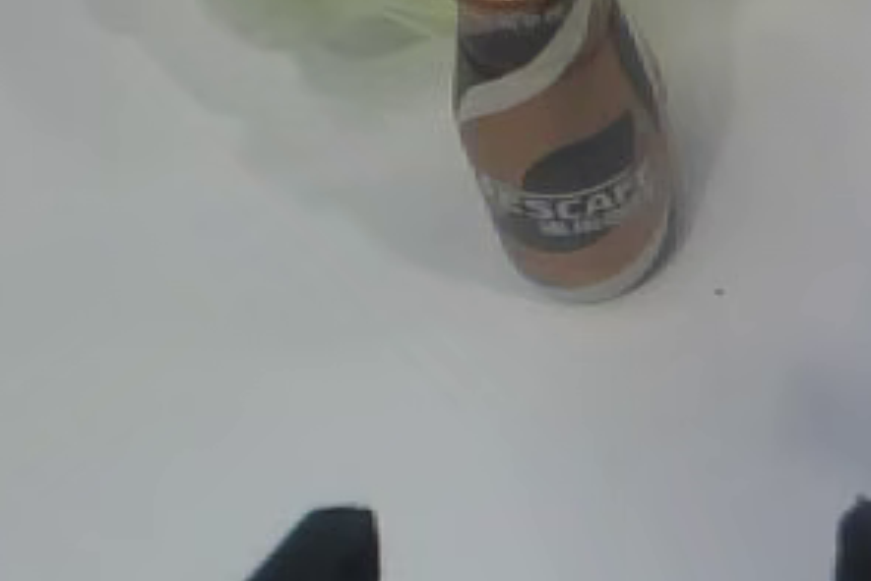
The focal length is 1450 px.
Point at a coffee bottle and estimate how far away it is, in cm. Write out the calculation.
Position in the image: (556, 81)
Endpoints: (456, 84), (629, 26)
Size in the image = √((629 − 456)² + (84 − 26)²) = 182 px
Actual size ≈ 4.6 cm
Distance from the camera = focal length × actual size ÷ size in the image = 1450 × 4.6 ÷ 182 = 36.6 cm
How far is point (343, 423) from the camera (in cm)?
43.7
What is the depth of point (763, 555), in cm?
39.7
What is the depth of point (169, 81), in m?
0.51
